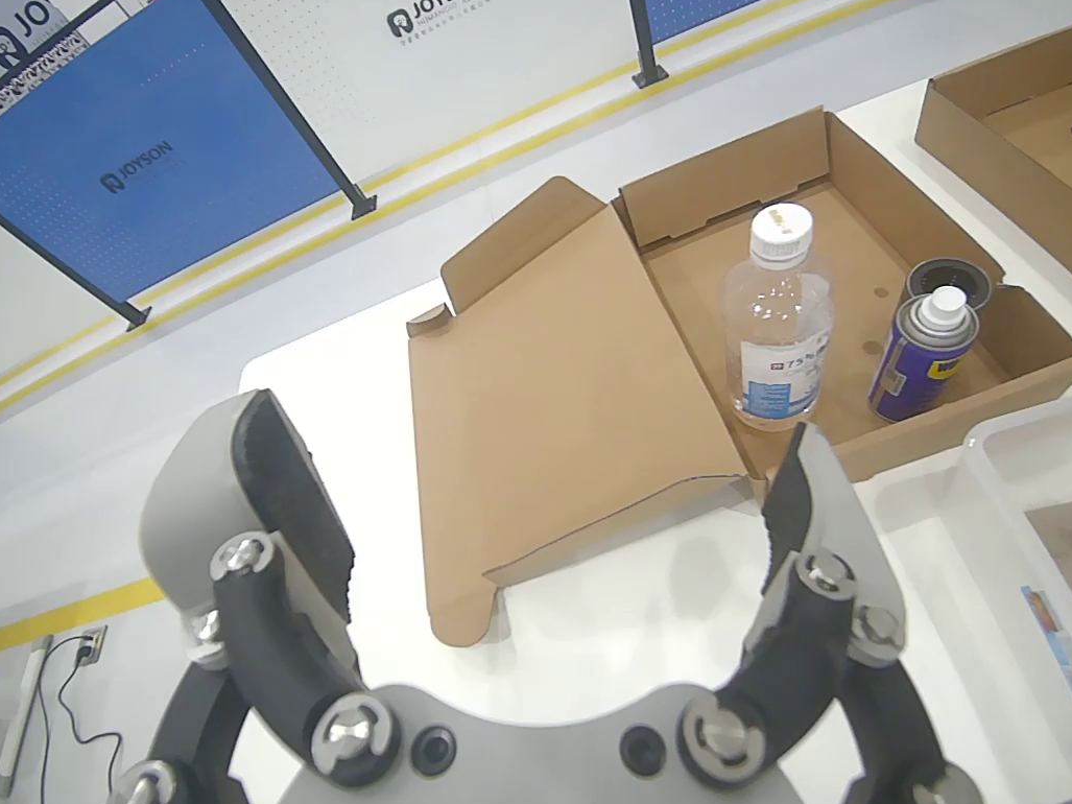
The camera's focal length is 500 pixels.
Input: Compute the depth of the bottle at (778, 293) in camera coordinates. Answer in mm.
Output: The bottle at (778, 293) sits about 278 millimetres away.
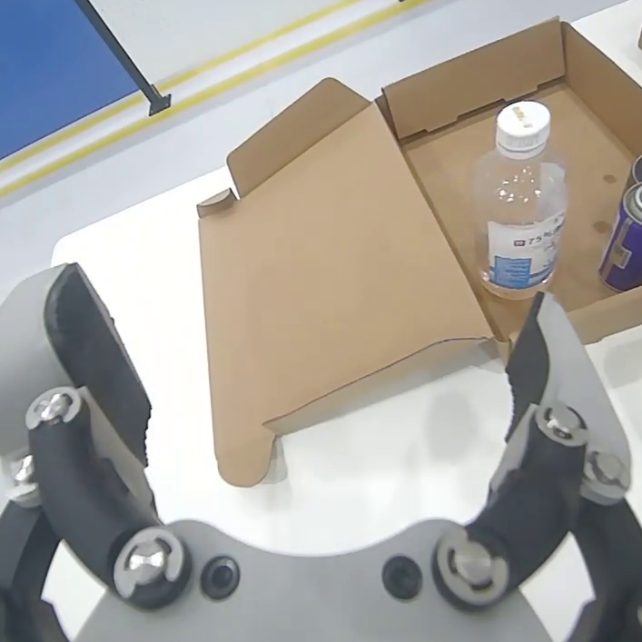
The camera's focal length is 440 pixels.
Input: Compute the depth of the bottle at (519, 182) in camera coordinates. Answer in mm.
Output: The bottle at (519, 182) sits about 279 millimetres away.
